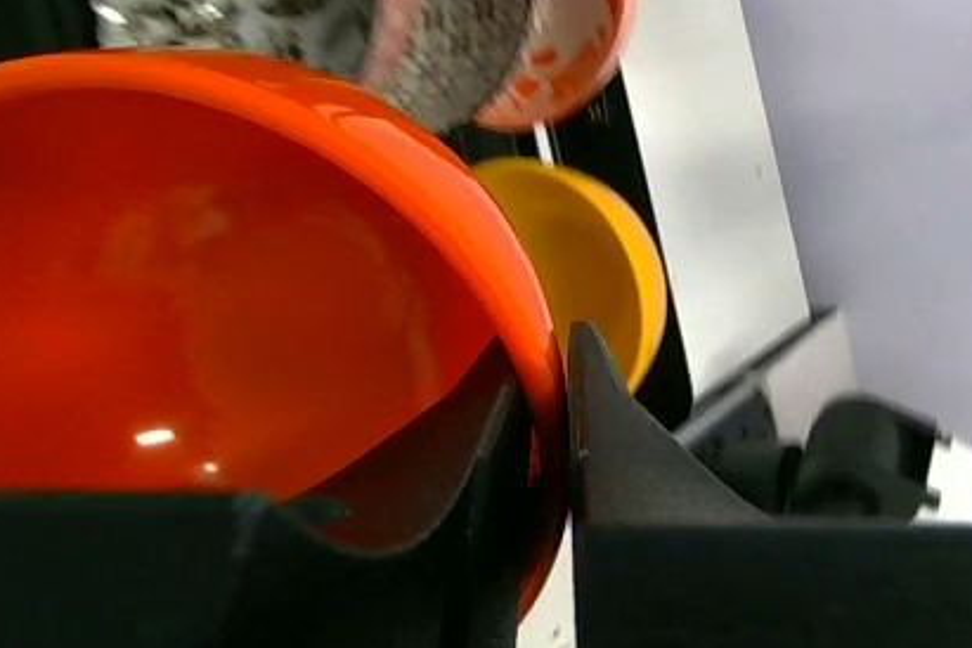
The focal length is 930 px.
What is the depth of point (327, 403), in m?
0.18
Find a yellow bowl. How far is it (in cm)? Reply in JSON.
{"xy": [594, 251], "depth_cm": 35.0}
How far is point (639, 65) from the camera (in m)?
0.66
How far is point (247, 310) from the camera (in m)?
0.17
